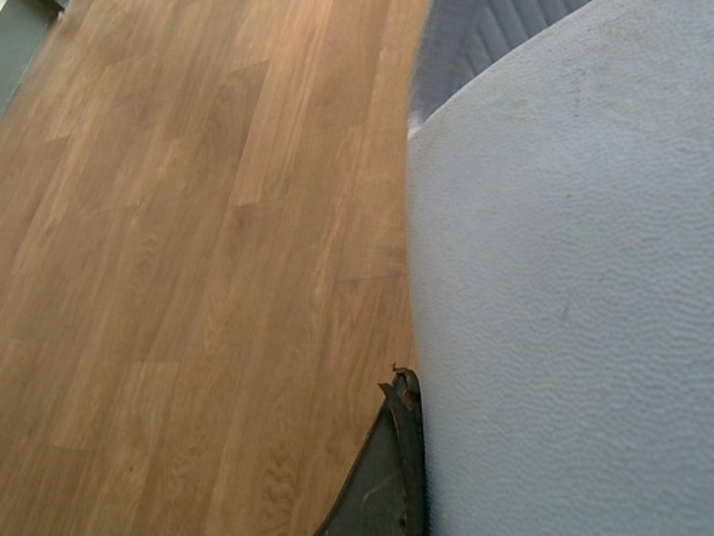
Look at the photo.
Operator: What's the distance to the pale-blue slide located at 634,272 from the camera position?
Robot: 5.9 cm
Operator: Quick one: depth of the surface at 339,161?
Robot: 77.5 cm
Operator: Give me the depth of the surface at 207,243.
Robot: 85.1 cm
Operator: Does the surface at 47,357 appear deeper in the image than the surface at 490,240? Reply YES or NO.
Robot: YES
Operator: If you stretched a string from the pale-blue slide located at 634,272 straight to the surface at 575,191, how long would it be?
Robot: 1.1 cm
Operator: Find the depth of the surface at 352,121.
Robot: 79.7 cm
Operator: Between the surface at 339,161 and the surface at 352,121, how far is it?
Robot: 6.6 cm
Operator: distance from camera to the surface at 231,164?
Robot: 89.9 cm
